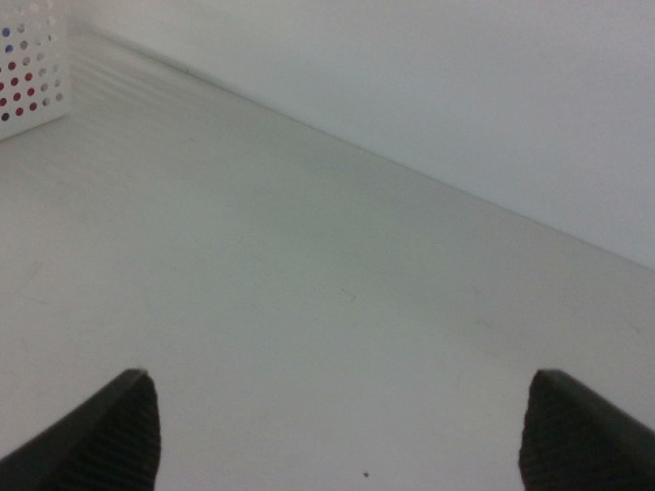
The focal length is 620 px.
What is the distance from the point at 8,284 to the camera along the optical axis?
0.484 metres

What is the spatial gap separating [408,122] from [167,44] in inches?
13.56

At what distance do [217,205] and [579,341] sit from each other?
34.2 cm

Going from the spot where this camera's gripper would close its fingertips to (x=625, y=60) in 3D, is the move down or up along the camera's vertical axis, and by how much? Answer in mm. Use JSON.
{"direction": "up", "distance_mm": 183}

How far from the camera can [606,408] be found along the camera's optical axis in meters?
0.099

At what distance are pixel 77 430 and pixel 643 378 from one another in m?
0.487

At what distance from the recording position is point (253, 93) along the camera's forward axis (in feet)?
2.466

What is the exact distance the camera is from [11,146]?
628 mm

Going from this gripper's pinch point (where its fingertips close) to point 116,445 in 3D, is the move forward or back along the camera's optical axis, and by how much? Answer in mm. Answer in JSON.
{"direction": "back", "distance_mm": 23}

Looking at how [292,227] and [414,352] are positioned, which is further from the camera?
[292,227]

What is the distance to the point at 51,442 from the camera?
0.284 ft

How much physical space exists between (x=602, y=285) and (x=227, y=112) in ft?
1.476

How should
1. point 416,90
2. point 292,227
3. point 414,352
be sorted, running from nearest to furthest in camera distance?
point 414,352 < point 292,227 < point 416,90

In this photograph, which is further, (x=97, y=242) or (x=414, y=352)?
(x=97, y=242)

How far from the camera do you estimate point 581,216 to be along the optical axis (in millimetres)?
604

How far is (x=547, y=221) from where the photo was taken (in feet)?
2.051

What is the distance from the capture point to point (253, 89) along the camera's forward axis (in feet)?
2.453

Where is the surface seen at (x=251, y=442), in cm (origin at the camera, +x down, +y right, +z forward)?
(12.8, -4.9, 40.0)

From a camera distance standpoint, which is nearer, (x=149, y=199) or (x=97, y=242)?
(x=97, y=242)

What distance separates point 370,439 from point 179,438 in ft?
0.410

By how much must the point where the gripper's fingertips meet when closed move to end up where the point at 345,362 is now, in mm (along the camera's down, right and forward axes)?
(56, 10, 343)

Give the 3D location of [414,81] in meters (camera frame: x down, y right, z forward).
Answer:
(-0.166, 0.087, 0.626)

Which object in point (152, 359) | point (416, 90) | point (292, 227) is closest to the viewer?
point (152, 359)

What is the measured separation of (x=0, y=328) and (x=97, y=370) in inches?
3.35

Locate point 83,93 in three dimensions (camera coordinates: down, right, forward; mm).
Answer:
(-181, -290, 731)

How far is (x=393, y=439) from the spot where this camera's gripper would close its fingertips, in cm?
31.4

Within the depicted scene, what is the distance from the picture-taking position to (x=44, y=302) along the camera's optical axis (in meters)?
0.473
